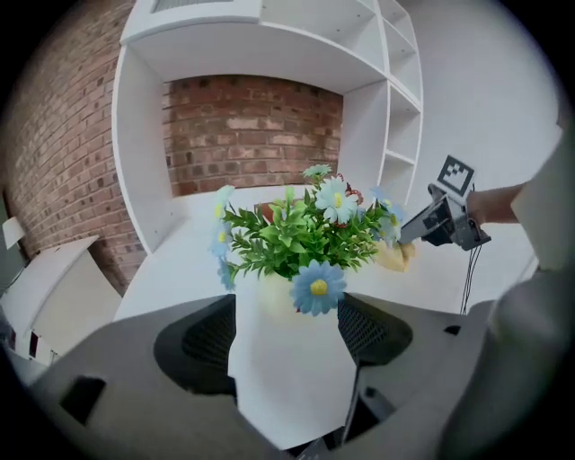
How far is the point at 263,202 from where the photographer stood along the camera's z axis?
1.709ft

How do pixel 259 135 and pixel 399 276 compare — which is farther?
pixel 259 135

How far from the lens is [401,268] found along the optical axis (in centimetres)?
24.2

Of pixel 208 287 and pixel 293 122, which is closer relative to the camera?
pixel 208 287

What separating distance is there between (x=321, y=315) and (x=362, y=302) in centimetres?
13.1

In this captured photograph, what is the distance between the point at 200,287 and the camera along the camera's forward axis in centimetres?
20.1

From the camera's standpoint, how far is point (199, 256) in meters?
0.271

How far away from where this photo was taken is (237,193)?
0.488 meters

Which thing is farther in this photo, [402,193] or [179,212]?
[402,193]

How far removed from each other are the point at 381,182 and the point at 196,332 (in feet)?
2.827

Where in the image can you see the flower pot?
[270, 290]

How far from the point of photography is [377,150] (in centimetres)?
37.4

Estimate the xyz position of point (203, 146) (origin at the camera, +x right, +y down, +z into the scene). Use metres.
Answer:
(-0.326, -0.319, 0.428)

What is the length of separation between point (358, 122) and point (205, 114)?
23.05 inches

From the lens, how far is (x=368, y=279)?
0.227 meters

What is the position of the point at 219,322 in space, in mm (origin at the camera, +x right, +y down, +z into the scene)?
(-37, 51, 61)

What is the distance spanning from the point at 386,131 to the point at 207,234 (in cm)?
64.1

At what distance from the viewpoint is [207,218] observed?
17.29 inches
